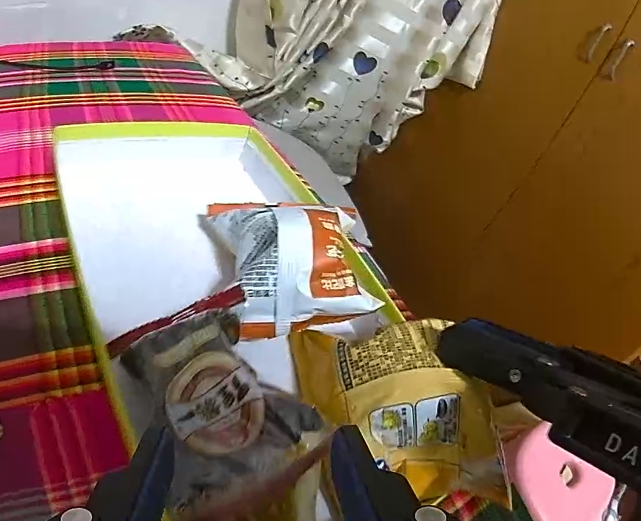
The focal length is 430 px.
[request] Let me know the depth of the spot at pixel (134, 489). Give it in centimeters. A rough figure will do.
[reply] Roughly 7 cm.
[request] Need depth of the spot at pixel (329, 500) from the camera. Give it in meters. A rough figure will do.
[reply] Estimated at 0.17 m.
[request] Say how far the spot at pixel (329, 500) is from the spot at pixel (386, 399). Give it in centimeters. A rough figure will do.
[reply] The distance is about 5 cm.
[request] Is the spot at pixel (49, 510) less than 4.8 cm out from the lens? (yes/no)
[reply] No.
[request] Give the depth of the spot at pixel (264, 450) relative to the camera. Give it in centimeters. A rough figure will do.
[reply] 14 cm, roughly.
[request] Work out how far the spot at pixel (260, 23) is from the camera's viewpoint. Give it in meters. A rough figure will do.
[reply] Around 0.66 m.
